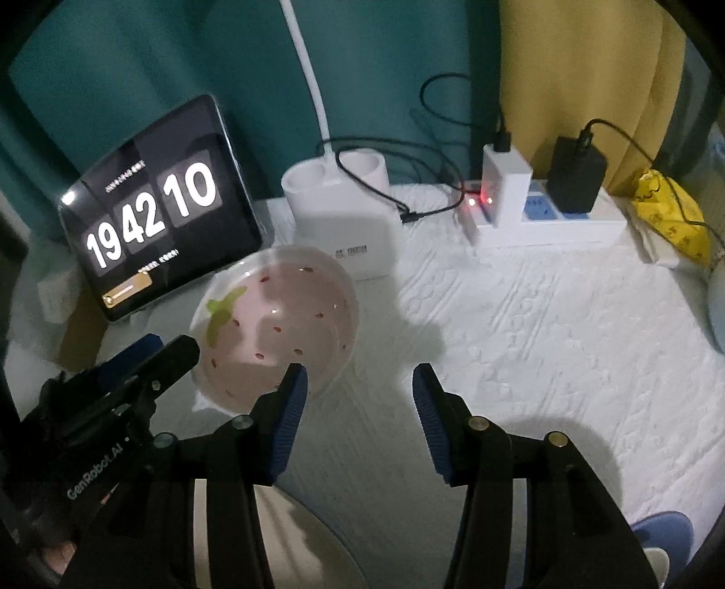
Tell me the distance from the viewpoint to the power strip at pixel column 543, row 222. Reply in plain English.
20.2 cm or so.

What's the camera's distance to the pink plate at pixel column 276, row 321? Reply in plain English.
That's 21.9 cm.

How far off is the pink plate at pixel column 276, row 321 from point column 173, row 107? Reply in plain English.
It comes to 27.1 cm.

Depth estimate for point column 326, row 251, please. Reply in plain English.
Maybe 25.0 cm.

Checking: how far is point column 449, row 226 from the power strip at pixel column 543, row 222? Reply in plain English.
Around 9.2 cm, point to point.

How much distance lies between point column 556, row 340 and point column 326, row 251, point to point? Reply in plain English.
That's roughly 21.0 cm.

Find which of point column 316, row 62 and point column 173, row 107 lies farther from the camera. Reply in plain English.
It's point column 173, row 107.

In the actual world, point column 316, row 62 is how far from point column 430, row 468? Reply in plain English.
Somewhere around 30.2 cm.

